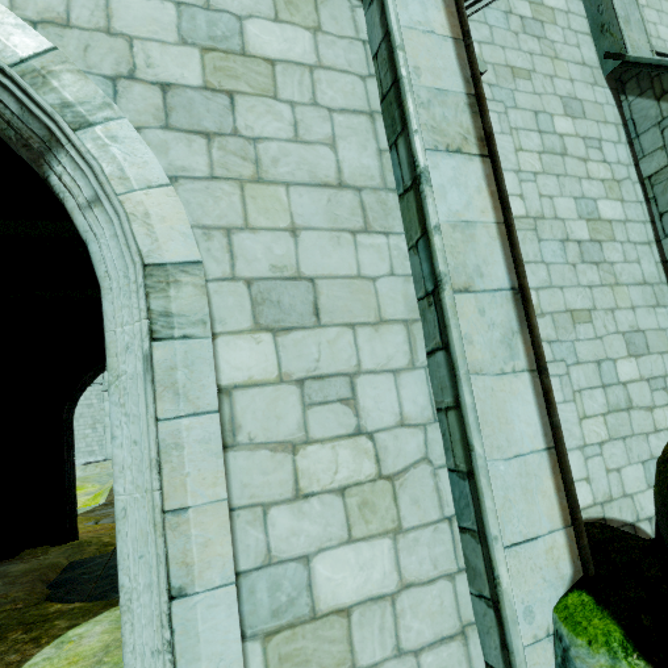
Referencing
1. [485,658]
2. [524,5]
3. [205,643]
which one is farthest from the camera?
[524,5]

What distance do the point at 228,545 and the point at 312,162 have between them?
2.48 metres

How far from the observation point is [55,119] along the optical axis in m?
2.35

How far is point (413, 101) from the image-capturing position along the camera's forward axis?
9.68 feet

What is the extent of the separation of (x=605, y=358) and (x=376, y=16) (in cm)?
478

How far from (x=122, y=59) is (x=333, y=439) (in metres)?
2.71

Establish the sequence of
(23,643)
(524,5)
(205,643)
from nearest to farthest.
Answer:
(205,643) < (23,643) < (524,5)

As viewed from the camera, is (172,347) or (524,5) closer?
(172,347)

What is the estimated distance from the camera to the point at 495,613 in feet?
8.02

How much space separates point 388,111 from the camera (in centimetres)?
322

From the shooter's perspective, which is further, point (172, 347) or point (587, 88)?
point (587, 88)

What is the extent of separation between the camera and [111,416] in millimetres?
2359

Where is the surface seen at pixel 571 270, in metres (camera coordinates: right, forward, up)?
(3.17, 5.66, 0.85)

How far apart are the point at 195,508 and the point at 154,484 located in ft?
0.80

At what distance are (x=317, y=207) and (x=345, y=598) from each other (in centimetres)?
246

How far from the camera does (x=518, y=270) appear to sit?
295 centimetres

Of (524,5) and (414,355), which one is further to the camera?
(524,5)

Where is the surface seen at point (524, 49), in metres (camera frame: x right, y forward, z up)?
(2.82, 6.37, 4.22)

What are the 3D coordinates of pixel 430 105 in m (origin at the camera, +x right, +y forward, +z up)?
(0.69, 3.05, 1.62)

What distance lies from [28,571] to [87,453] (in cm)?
2823

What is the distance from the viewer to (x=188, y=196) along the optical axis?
2.62 m

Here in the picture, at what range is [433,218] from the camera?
278 centimetres

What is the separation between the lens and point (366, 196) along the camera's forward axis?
10.1ft
